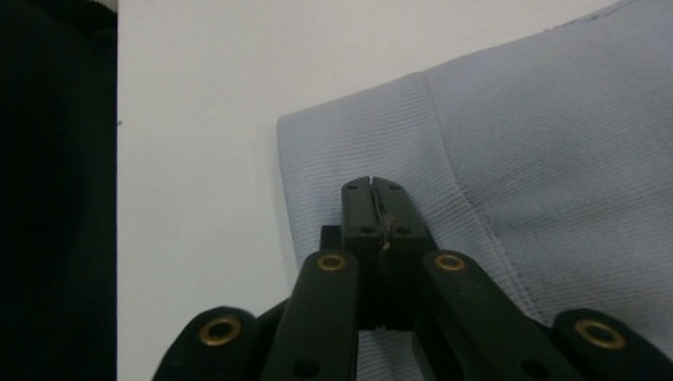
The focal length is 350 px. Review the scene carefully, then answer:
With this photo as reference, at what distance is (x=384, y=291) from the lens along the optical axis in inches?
3.18

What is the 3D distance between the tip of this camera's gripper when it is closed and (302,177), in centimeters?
2.3

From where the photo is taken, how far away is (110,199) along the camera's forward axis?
15.0 cm

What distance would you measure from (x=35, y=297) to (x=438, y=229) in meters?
0.17

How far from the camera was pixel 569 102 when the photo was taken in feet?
0.33

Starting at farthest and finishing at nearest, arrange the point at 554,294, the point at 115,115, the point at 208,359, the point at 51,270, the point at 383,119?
1. the point at 115,115
2. the point at 51,270
3. the point at 383,119
4. the point at 554,294
5. the point at 208,359

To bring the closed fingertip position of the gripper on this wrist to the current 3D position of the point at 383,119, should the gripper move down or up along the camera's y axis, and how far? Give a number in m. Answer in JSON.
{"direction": "up", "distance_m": 0.032}

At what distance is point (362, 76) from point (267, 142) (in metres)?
0.05

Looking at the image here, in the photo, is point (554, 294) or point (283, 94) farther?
point (283, 94)

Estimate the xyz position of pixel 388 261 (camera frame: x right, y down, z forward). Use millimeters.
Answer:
(12, 16, 80)

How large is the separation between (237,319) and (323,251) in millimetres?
24

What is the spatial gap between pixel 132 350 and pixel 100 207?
0.07 m

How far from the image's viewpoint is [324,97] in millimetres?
150

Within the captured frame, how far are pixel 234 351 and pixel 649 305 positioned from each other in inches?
3.71

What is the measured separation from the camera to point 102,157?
159 millimetres

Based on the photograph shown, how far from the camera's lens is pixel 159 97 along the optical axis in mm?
161

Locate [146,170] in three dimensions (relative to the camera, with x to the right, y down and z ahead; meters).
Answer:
(-0.080, -0.008, 0.145)

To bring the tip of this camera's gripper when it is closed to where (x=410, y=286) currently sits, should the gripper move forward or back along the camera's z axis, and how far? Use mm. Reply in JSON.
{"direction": "back", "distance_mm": 32}

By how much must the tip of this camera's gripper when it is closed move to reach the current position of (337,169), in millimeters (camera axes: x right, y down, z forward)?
(-8, -14, 4)

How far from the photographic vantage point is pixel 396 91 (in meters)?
0.13

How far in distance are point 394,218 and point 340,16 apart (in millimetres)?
126

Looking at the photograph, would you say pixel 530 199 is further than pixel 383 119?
No

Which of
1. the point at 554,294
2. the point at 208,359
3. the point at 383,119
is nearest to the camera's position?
the point at 208,359

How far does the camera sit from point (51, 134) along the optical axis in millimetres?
164

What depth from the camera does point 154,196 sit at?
0.458 feet

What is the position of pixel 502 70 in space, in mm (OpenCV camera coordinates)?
(58, -42, 120)
